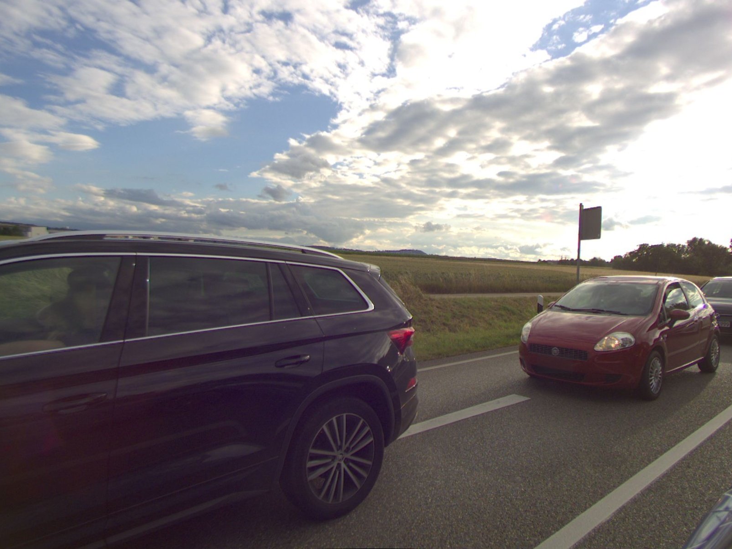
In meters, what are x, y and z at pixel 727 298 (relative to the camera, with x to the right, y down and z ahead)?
(8.16, 0.54, 10.12)

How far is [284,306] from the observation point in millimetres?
2796

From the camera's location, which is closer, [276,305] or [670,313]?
[276,305]

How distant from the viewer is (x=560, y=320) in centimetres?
591

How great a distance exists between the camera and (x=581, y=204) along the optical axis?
14959 mm

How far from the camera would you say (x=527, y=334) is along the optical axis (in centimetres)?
616

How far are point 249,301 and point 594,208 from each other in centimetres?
1441

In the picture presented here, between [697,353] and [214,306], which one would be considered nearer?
[214,306]

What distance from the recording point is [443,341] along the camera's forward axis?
914cm

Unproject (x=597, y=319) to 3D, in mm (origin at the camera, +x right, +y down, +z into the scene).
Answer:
(2899, 543, 5640)

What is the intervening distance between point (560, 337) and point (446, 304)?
30.6ft

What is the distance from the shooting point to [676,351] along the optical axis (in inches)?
229

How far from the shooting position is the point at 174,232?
2.44m

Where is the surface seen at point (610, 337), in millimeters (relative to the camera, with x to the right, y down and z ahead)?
(2946, 732, 5420)

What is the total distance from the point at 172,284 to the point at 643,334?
527cm

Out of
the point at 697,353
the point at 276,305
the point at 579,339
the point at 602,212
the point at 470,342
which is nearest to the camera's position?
the point at 276,305

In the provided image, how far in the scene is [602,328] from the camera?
17.8ft

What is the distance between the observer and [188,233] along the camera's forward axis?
2570mm

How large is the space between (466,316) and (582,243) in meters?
4.56

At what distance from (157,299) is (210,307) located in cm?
25

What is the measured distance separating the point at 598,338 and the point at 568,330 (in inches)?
15.6

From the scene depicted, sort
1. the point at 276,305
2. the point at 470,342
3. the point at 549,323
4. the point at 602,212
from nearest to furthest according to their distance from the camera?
the point at 276,305
the point at 549,323
the point at 470,342
the point at 602,212

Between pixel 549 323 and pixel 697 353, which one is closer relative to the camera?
pixel 549 323
